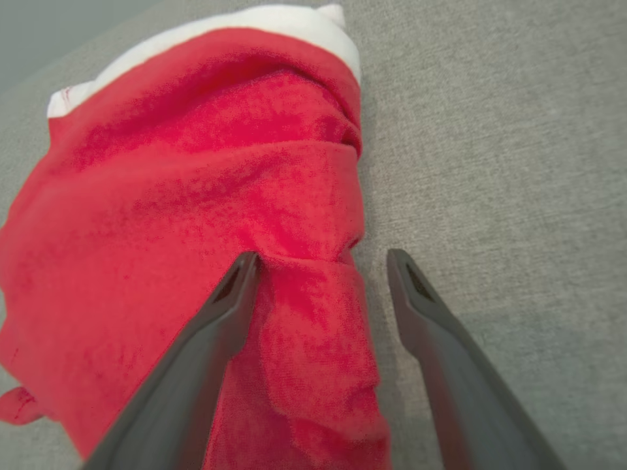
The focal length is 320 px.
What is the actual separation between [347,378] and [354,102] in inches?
3.57

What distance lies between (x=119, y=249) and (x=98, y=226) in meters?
0.012

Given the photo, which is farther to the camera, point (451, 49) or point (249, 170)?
point (451, 49)

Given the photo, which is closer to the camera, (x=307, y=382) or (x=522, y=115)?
(x=307, y=382)

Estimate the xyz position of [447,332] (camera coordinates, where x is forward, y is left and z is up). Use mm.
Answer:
(74, -31, -22)

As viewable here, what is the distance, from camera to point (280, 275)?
10.4 centimetres

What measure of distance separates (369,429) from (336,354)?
2.4 centimetres

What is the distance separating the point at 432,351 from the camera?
7.3cm

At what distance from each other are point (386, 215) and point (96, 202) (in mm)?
109

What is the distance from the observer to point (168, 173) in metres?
0.115

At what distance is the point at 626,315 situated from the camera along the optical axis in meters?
0.091

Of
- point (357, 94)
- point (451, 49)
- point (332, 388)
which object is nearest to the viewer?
point (332, 388)

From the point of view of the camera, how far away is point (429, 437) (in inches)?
3.79

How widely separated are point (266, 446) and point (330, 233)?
67 millimetres

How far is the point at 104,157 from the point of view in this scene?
0.129 metres

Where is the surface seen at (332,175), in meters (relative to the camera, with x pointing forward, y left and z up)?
(0.103, -0.006, 0.019)

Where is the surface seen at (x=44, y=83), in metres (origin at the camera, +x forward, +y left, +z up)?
(0.254, 0.221, 0.125)

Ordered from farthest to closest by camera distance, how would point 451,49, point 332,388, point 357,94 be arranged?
point 451,49 → point 357,94 → point 332,388

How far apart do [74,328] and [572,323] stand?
167mm

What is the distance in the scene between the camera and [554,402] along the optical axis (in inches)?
3.54

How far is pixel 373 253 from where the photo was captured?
117mm

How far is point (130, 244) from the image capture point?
4.67 inches

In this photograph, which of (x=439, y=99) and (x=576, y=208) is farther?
(x=439, y=99)
